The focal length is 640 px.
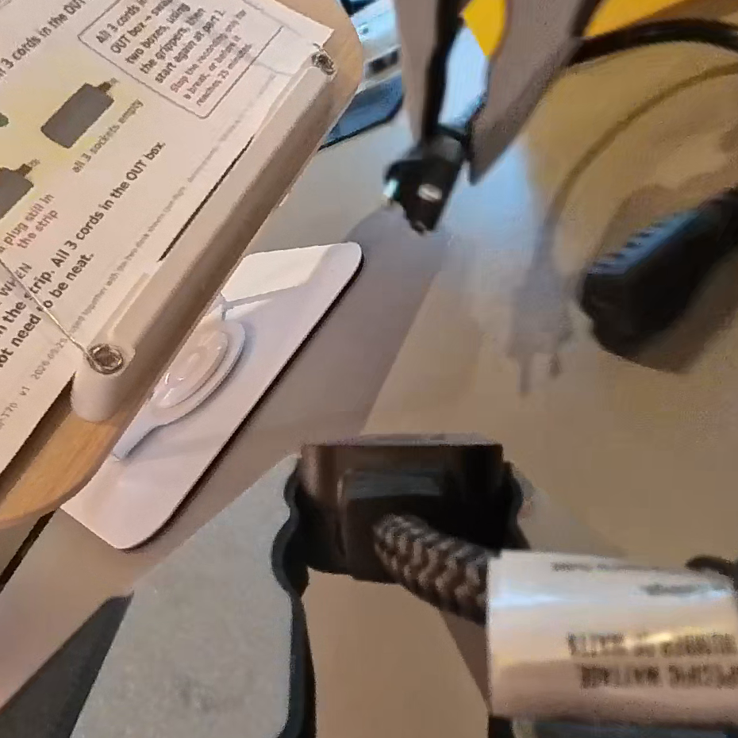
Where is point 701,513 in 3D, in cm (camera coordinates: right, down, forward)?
(9.2, 4.0, 16.7)

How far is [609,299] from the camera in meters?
0.215

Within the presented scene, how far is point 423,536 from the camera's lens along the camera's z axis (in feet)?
0.275

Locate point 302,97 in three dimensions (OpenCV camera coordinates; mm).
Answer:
(-28, -117, 330)

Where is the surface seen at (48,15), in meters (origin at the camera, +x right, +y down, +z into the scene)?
(-0.133, -0.141, 0.321)

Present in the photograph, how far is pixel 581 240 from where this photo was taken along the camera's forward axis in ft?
0.956

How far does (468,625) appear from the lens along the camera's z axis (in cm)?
18.3

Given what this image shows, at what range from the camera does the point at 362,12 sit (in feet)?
2.801

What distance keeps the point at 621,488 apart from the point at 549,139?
242mm

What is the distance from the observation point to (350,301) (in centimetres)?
38.0

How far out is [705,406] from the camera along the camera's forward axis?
0.193 m

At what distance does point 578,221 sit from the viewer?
0.303 metres

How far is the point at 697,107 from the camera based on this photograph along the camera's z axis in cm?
31.1
